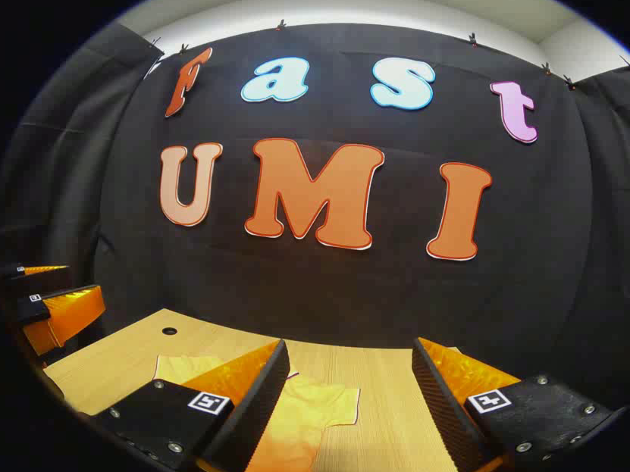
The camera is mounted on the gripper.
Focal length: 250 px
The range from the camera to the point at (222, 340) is 0.65 m.
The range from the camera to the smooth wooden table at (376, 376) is 0.51 m.
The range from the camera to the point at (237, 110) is 0.62 m.
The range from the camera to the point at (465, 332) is 0.61 m.
